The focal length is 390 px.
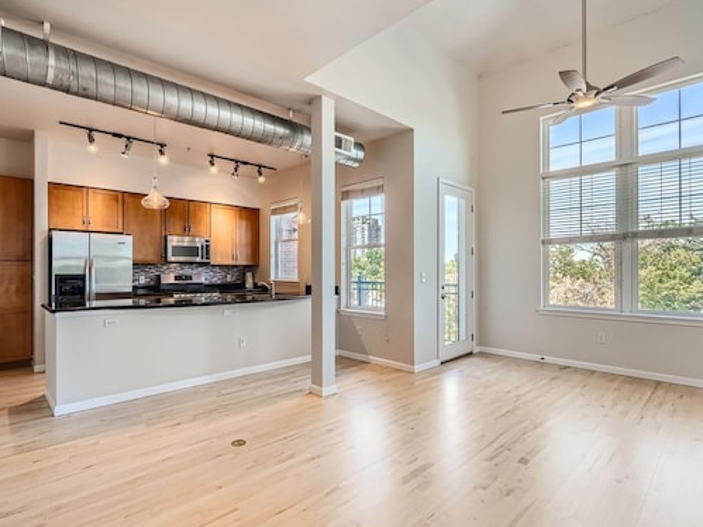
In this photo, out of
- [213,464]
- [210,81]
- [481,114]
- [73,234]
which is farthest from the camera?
[481,114]

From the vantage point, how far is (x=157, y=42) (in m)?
2.89

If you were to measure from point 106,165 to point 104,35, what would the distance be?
3.23 m

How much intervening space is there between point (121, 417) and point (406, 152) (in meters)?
4.24

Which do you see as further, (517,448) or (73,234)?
(73,234)

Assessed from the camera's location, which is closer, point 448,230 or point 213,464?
point 213,464

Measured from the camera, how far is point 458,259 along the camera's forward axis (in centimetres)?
574

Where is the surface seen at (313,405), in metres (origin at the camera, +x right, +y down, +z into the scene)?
(-0.37, 1.33, 3.58)

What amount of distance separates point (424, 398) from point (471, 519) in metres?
1.90

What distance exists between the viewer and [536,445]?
9.46 feet

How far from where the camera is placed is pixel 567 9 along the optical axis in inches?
184

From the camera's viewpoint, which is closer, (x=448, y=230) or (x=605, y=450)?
(x=605, y=450)

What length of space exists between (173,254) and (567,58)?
20.7ft

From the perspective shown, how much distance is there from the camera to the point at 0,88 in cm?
339

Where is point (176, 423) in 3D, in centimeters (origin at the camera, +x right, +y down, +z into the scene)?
(-145, 132, 305)

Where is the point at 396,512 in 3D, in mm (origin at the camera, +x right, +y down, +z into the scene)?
(226, 1299, 2021)

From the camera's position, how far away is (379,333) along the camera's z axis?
17.2 feet

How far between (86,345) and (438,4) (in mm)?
5143

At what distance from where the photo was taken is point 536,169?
561cm

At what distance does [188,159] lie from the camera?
6.05 m

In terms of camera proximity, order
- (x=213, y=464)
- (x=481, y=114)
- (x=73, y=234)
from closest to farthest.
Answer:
(x=213, y=464) → (x=73, y=234) → (x=481, y=114)

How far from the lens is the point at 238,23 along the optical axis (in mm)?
2718

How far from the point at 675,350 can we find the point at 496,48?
4.30 m
